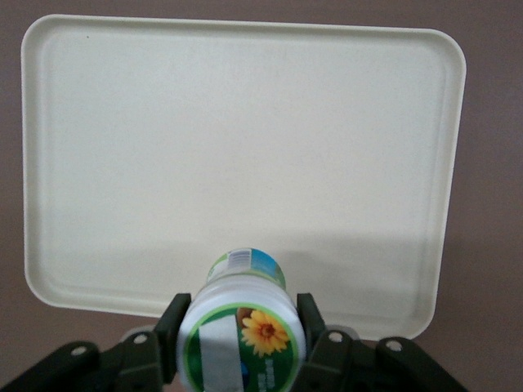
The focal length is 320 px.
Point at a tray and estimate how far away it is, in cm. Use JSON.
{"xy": [244, 147], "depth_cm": 28.3}
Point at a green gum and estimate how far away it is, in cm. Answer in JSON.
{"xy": [241, 331], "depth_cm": 12.3}
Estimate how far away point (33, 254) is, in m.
0.304
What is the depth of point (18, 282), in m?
0.312
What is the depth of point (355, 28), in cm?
26.0
